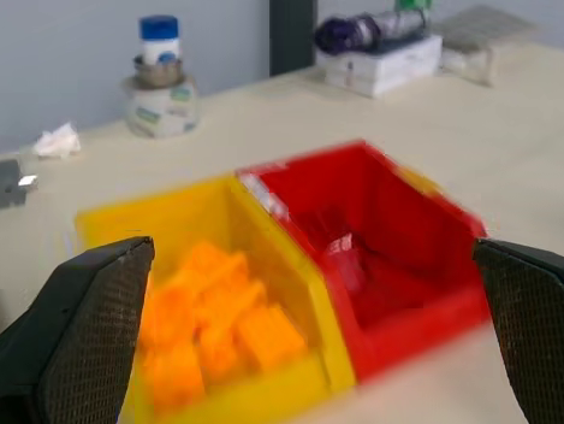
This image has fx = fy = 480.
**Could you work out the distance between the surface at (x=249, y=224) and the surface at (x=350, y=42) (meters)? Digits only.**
0.446

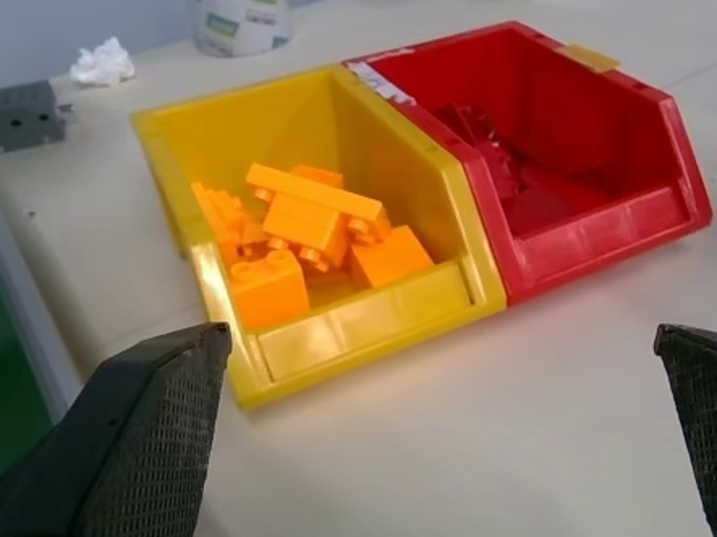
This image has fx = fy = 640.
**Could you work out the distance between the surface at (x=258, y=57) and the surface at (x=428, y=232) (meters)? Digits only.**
0.373

